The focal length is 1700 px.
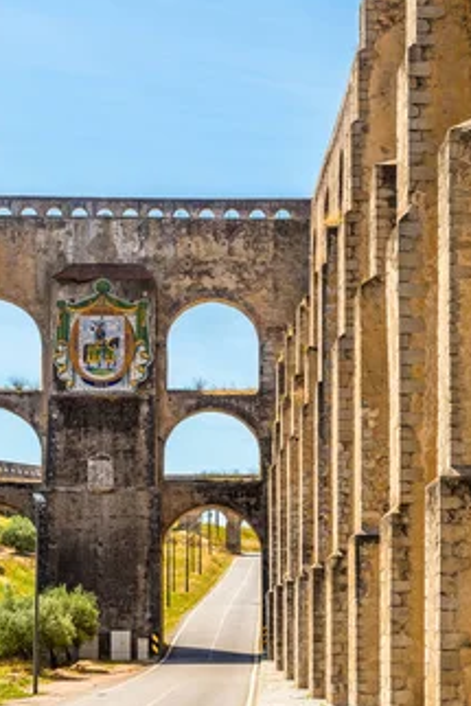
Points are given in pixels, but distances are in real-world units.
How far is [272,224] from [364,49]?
31.8m

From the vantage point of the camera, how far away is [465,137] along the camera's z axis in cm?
1994

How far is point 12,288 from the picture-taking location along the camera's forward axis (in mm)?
64836

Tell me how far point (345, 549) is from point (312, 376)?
11.8 m

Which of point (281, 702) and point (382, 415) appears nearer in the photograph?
point (382, 415)

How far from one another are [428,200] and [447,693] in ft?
26.7

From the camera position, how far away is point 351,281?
3387 cm

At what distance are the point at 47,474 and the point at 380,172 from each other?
35399 millimetres

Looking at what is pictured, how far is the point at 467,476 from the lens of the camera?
19.2m

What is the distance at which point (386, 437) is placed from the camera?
93.8 feet

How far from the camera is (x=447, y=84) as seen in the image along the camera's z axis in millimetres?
25500

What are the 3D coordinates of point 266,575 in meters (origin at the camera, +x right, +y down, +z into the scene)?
(1.15, 8.28, 63.05)

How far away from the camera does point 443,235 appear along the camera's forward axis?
65.7ft

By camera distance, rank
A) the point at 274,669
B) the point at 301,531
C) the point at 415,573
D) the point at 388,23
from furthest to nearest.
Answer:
the point at 274,669 > the point at 301,531 > the point at 388,23 > the point at 415,573

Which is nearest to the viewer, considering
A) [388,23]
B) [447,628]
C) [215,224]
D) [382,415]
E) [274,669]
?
[447,628]

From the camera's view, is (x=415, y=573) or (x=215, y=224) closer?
(x=415, y=573)

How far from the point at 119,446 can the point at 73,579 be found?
17.1 ft

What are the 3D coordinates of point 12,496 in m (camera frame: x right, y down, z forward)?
(-8.34, 5.35, 62.95)

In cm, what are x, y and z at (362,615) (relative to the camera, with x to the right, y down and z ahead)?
(207, 427, 2762)

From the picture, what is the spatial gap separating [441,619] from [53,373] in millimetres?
45102

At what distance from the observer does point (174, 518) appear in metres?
64.4

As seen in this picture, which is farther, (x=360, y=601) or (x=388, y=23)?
(x=388, y=23)

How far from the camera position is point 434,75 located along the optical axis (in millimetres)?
25514
